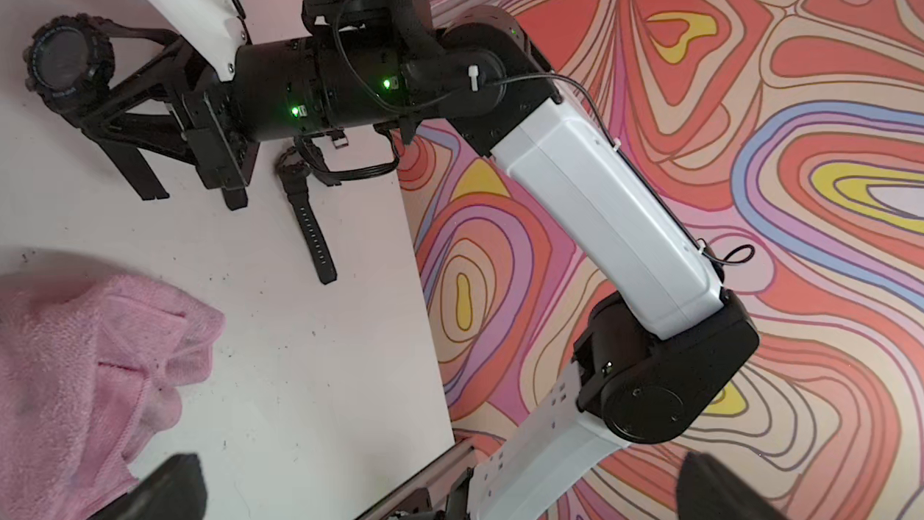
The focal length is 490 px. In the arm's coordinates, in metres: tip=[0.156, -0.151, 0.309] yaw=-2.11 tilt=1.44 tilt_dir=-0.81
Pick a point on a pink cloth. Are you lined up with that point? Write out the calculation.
Pink cloth: at (73, 355)
Going straight down, the gripper lands: below the image
Error right in the image ≈ 0.035 m
Error up in the image ≈ 0.106 m
Image right, in the arm's axes = (cos(yaw), sin(yaw)) = (cos(-2.11), sin(-2.11)) = (-0.513, -0.858)
Image up, in the arm's axes = (-sin(yaw), cos(yaw)) = (0.858, -0.513)
Move = error right × image right + error up × image up = 0.035 × (-0.513, -0.858) + 0.106 × (0.858, -0.513) = (0.073, -0.084) m
New position = tip + move = (0.156, -0.151) + (0.073, -0.084) = (0.229, -0.235) m
Distance to move = √(0.073² + (-0.084)²) = 0.111 m
Lined up (within 0.02 m)? 0.111 ≥ 0.02, so no
